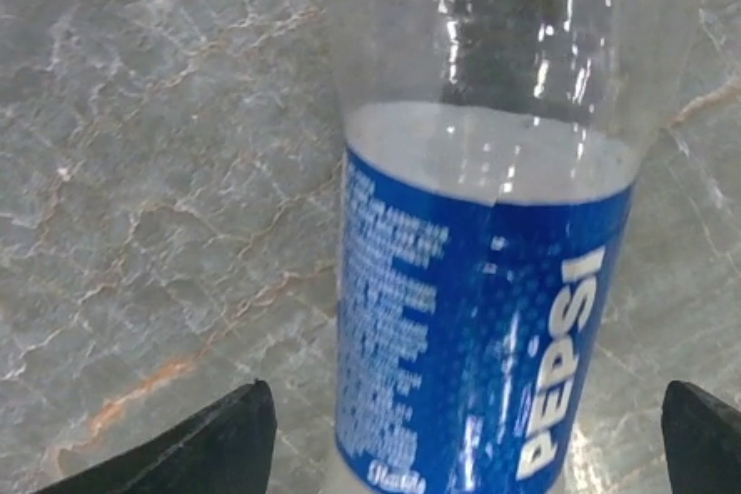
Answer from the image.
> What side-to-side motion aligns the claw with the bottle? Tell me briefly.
1.0 centimeters right, more or less.
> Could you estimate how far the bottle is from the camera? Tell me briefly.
I'd estimate 15.6 centimeters.
